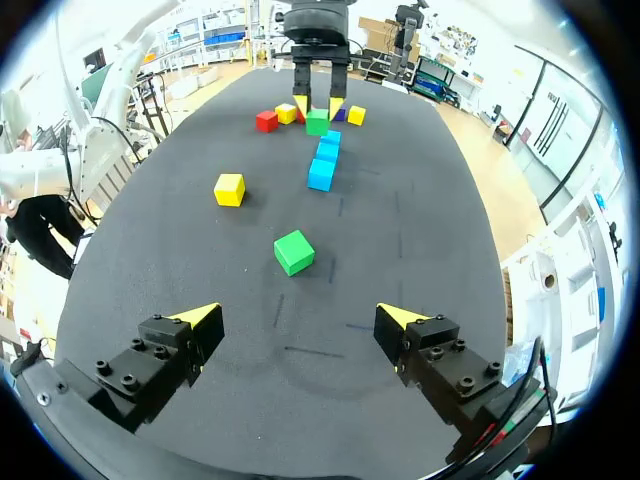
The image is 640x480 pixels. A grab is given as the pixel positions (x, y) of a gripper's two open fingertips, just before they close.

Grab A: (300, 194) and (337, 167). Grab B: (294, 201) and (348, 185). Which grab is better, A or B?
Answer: A

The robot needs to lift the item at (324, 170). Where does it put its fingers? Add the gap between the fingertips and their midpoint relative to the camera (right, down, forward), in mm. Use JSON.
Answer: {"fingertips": [[302, 175], [338, 183]], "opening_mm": 52, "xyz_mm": [21, -75, 288]}

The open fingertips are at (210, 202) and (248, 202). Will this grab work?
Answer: Yes

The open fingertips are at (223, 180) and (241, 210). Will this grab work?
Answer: Yes

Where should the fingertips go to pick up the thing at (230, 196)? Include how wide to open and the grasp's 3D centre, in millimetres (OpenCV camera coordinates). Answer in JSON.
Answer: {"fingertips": [[204, 201], [260, 189]], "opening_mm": 78, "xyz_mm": [-97, -50, 264]}

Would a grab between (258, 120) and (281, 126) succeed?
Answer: Yes

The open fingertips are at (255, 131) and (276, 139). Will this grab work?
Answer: No

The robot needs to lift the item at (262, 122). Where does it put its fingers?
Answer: [[253, 120], [282, 130]]

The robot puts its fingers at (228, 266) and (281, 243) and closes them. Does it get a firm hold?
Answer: No

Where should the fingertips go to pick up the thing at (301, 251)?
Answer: [[272, 269], [313, 245]]

